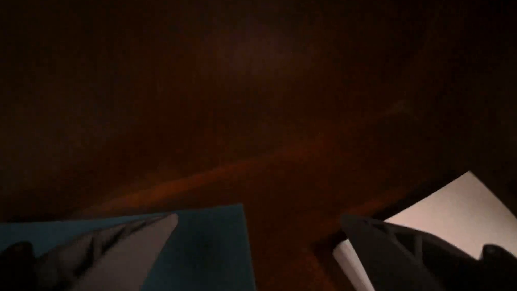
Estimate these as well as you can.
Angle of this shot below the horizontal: 44 deg
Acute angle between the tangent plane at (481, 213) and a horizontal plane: 0 deg
